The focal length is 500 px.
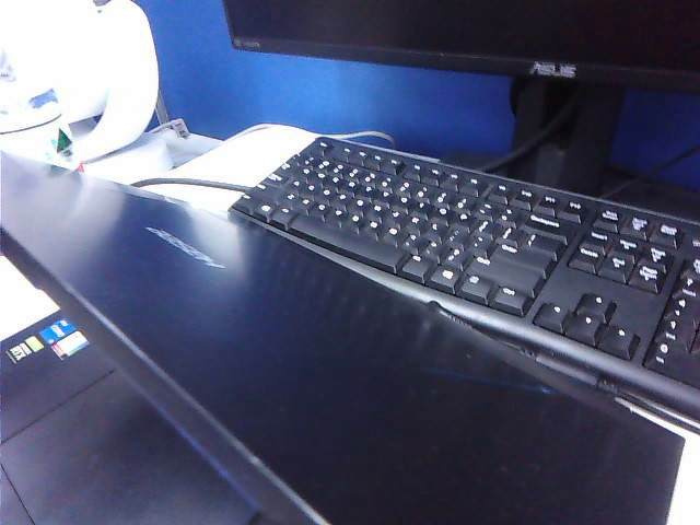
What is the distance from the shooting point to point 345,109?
645 millimetres

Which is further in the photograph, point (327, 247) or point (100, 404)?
point (327, 247)

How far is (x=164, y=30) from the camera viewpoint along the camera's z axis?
0.782 metres

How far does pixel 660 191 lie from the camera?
1.451 feet

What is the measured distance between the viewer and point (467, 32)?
0.356 metres

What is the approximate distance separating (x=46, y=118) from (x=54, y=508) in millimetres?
275

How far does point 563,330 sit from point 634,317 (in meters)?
0.043

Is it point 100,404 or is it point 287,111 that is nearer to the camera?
point 100,404

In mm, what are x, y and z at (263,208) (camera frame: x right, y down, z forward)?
(-86, -48, 458)

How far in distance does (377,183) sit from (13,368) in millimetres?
308

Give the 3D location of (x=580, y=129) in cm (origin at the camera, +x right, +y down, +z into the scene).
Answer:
(17.3, -10.1, 38.6)

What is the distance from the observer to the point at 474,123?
54.6cm

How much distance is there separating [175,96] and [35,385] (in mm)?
673

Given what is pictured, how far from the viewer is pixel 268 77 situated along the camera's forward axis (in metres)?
0.699

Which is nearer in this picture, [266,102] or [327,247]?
[327,247]

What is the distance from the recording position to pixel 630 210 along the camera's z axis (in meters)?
0.373

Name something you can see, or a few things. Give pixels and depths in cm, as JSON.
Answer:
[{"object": "stand", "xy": [564, 137], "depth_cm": 39.9}]

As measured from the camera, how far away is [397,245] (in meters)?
0.389
